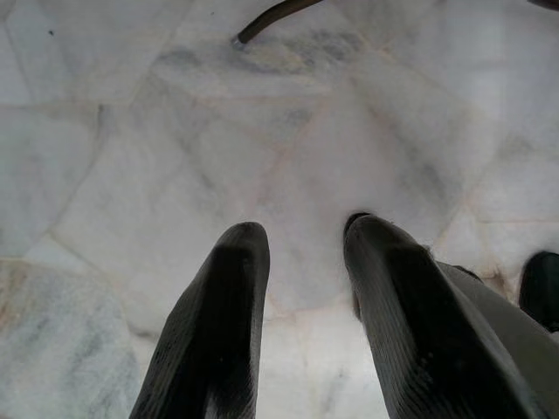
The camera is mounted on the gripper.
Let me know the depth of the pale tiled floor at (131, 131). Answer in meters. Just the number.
0.701
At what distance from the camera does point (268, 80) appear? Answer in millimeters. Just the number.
668
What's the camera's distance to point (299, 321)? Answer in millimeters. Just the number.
649
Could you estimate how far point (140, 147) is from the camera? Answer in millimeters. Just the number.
698
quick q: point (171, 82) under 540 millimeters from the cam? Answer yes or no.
no
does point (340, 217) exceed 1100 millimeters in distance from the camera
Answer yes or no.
no
